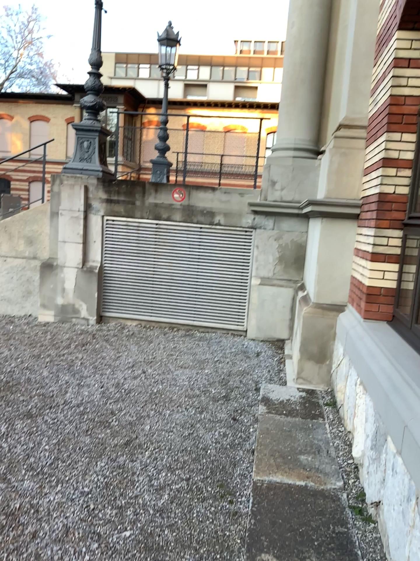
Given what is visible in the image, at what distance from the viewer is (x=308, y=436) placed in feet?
12.0

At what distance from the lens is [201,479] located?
3.01 metres

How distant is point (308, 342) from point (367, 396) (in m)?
1.89

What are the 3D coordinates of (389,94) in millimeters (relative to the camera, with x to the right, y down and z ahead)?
(1453, -1449, 3752)

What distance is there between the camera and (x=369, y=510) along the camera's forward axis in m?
2.71

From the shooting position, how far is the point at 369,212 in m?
3.91

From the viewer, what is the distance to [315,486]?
2967mm

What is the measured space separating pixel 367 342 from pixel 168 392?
200cm

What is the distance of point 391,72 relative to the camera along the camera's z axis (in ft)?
12.2

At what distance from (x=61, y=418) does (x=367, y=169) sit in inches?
128

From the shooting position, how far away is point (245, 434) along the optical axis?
371cm

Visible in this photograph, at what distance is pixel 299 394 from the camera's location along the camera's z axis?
4555 mm

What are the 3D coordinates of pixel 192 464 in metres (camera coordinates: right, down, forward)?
(-0.11, 1.30, 3.19)

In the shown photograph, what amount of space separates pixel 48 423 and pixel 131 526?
4.72 feet

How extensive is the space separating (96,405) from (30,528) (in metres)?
1.62

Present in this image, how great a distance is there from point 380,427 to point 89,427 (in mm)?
2182

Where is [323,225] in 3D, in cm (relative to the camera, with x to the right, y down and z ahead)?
(121, -51, 491)

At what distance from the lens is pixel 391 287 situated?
376 centimetres
